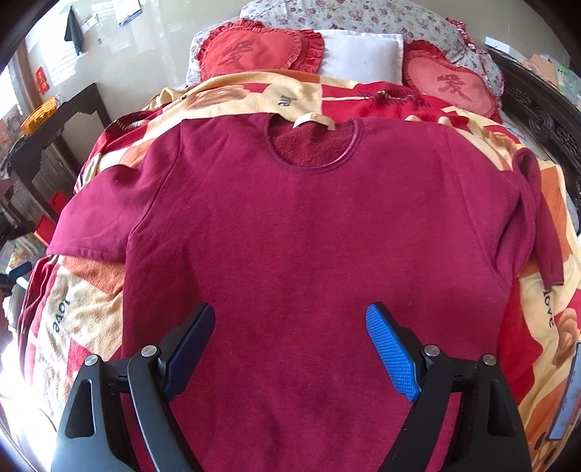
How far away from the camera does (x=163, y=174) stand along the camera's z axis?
0.219 meters

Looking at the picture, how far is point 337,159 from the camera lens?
20.0 centimetres

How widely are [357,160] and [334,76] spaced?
1.640 ft

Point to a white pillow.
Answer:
(363, 53)

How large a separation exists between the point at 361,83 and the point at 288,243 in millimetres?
436

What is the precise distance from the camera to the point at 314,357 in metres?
0.139

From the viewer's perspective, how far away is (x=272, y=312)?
0.523 ft

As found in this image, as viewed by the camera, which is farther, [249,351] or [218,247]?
[218,247]

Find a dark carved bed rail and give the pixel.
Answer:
(546, 120)

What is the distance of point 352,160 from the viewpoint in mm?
197

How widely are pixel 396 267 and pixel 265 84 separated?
377mm

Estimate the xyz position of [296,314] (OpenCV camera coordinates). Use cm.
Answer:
(0.4, 5.7, 15.7)

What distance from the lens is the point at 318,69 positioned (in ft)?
1.680

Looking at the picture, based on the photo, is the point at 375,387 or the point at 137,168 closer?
the point at 375,387

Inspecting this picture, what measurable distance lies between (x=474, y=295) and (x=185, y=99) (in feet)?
1.722

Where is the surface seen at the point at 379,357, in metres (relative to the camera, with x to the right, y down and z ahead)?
(0.062, 0.084, 0.132)

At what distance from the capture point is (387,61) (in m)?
0.495

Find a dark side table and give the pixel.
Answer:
(48, 137)

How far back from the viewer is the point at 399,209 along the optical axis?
0.564 feet

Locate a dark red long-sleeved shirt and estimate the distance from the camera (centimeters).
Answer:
(308, 236), 17.8 centimeters

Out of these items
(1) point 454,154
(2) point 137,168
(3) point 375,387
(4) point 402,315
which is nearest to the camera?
(3) point 375,387
